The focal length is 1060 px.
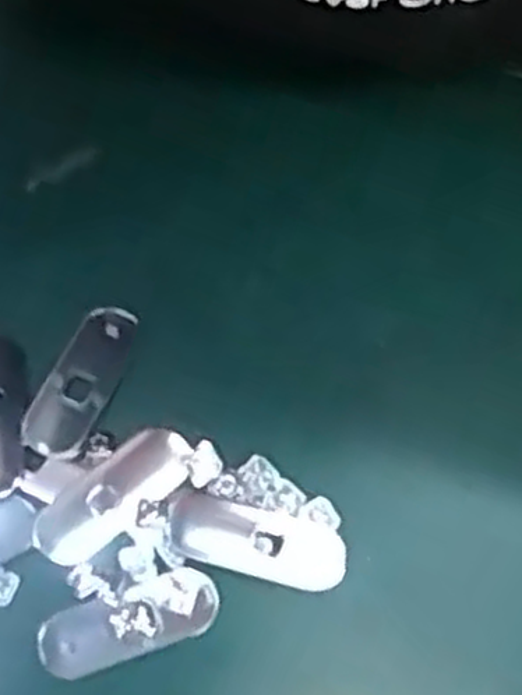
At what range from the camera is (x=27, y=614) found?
0.952ft

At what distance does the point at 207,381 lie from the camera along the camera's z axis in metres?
0.32

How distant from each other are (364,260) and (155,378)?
7.6 centimetres

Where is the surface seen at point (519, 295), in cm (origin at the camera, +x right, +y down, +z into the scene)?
(8.0, -1.6, 33.5)

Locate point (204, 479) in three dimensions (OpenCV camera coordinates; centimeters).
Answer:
(-1.7, 3.9, 30.9)

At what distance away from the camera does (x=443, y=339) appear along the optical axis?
33.0 centimetres

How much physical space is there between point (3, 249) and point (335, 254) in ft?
0.34

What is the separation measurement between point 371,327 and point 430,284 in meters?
0.02

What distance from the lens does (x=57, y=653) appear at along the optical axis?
0.29 meters

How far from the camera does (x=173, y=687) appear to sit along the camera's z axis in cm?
28.8

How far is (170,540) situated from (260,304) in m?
0.08

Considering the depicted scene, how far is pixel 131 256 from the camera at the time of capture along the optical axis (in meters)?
0.33

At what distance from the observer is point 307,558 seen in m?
0.30

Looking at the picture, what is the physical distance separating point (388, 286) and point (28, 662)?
15.5 centimetres

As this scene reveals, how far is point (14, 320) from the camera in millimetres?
322

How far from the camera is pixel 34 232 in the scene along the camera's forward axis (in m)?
0.33

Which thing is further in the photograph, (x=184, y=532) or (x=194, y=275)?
(x=194, y=275)

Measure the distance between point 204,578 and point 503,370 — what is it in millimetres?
112

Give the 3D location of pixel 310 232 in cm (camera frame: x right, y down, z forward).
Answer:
(1.5, -3.6, 33.5)

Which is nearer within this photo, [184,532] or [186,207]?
[184,532]
